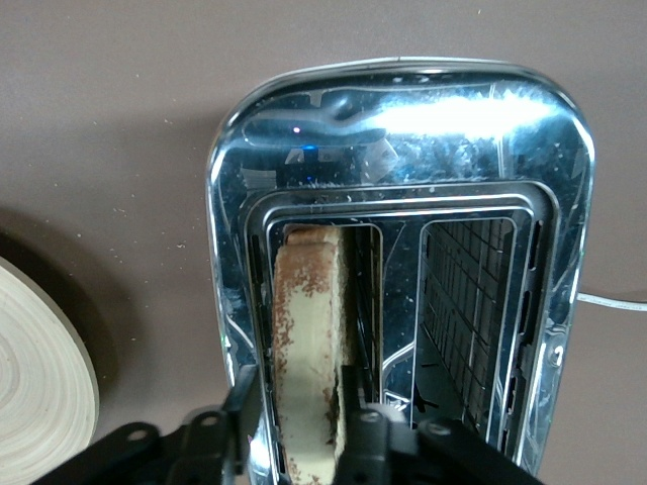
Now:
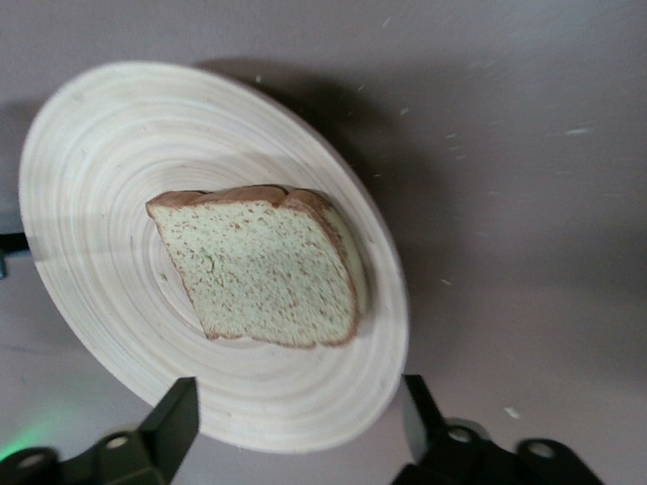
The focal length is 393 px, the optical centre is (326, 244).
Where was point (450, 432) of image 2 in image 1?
on the gripper
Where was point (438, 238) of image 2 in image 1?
[118, 309]
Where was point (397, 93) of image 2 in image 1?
[70, 224]
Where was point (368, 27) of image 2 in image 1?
[43, 186]
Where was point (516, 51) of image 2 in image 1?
[132, 204]
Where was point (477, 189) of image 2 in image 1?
[133, 278]
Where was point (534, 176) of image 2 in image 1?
[162, 269]
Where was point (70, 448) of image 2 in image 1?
out of view
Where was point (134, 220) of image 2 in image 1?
out of view
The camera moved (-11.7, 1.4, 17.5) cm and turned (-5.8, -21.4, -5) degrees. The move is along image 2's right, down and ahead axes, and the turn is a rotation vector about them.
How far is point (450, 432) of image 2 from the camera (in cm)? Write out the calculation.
Match in image 1: it moves with the camera, so can't triangulate
Depth: about 10.8 cm
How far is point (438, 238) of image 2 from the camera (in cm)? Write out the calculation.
Match in image 1: (118, 309)
Lens distortion: small
Without the rotation = (118, 309) rotated by (5.8, 21.4, 5) degrees = (280, 253)
Shift in x = 280 - 438 = -158 px
Pixels from centre = 280 - 326 = -46 px
Depth = (focal length * move right - pixels from centre * move ahead) / shift = (393 * (-11.7) - (-46) * 17.5) / (-158) = (-4598.1 - (-805)) / (-158) = -3793.1 / (-158) = 24.0 cm
